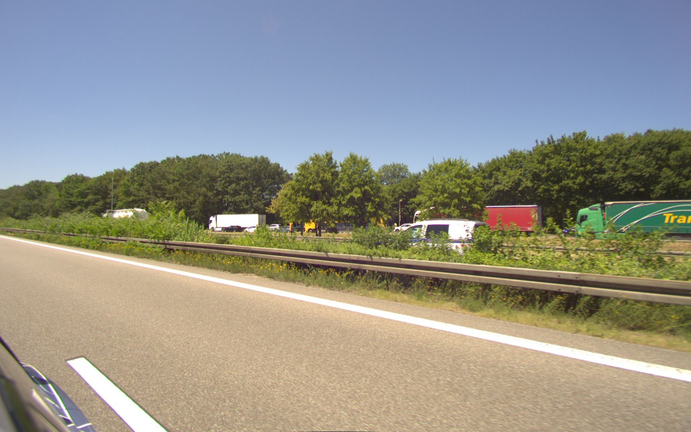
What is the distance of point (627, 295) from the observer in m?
4.76

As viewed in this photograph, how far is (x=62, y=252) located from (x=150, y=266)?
30.1ft

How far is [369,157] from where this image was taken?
4615cm

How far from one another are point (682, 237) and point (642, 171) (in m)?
50.5

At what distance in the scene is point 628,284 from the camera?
477 cm

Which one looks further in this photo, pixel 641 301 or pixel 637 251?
pixel 637 251

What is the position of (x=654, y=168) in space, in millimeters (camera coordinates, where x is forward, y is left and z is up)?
(43389, -37951, 5405)

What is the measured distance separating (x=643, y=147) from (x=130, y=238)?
55982mm

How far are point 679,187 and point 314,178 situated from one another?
4337 centimetres

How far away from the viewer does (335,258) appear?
8.20 meters

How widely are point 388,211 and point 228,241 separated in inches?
1280

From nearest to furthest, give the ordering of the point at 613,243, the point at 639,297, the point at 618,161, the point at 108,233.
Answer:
the point at 639,297, the point at 613,243, the point at 108,233, the point at 618,161

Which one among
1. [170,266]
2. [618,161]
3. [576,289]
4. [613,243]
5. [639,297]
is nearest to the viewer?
[639,297]

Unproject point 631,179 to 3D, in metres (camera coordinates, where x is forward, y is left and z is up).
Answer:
(45.60, -36.98, 4.40)

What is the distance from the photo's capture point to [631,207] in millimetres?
37233

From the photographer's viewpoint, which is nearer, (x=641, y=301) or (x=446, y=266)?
(x=641, y=301)

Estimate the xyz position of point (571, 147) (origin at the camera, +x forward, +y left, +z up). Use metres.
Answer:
(50.93, -32.80, 9.26)

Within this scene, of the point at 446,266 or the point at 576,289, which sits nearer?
the point at 576,289

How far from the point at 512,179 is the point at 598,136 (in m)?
12.8

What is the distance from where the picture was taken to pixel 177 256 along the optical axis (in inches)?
519

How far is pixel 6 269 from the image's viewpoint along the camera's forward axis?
11177 mm

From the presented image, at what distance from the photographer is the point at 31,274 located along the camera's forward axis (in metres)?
10.1

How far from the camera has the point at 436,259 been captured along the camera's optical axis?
279 inches
